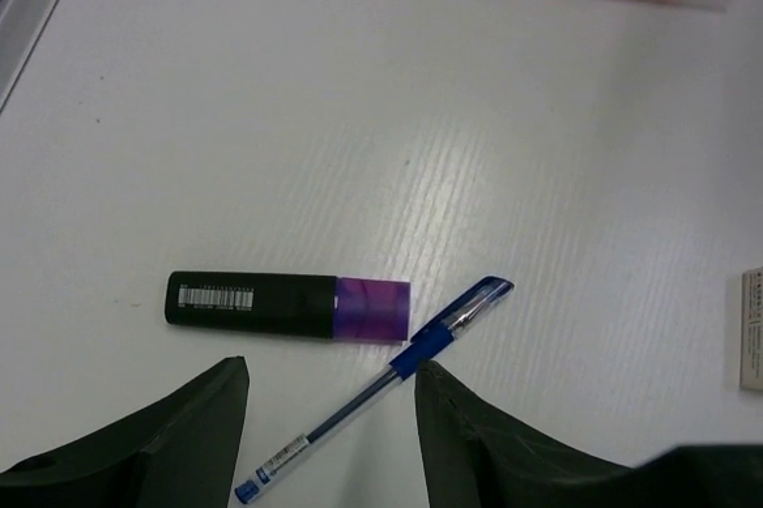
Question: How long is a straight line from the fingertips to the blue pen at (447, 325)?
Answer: Around 92mm, I'd say.

